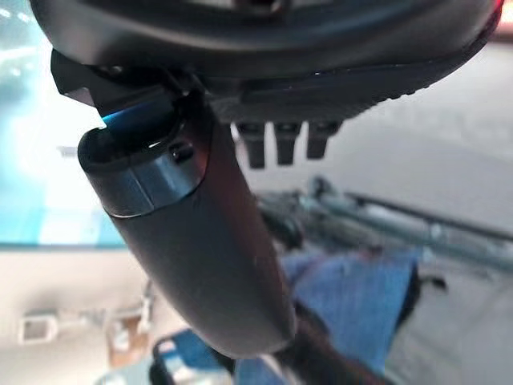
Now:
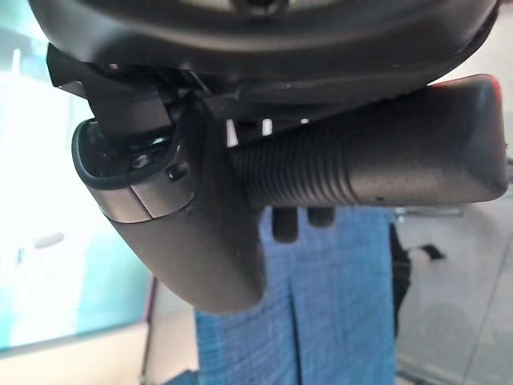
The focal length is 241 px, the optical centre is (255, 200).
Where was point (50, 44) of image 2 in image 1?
on the gripper
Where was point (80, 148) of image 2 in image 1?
on the gripper
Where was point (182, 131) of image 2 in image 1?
on the gripper
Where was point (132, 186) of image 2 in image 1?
moved
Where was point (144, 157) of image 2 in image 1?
on the gripper
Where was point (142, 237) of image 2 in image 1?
on the gripper
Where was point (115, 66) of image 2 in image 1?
on the gripper
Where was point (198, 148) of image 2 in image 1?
on the gripper
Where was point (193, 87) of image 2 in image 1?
on the gripper
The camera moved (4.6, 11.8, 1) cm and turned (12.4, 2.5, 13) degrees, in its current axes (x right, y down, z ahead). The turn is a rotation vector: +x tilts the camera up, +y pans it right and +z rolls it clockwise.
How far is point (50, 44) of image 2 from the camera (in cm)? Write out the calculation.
Match in image 1: it moves with the camera, so can't triangulate
Estimated depth ≈ 4.9 cm
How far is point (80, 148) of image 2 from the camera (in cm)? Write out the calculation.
Match in image 1: it moves with the camera, so can't triangulate
Estimated depth ≈ 5.9 cm
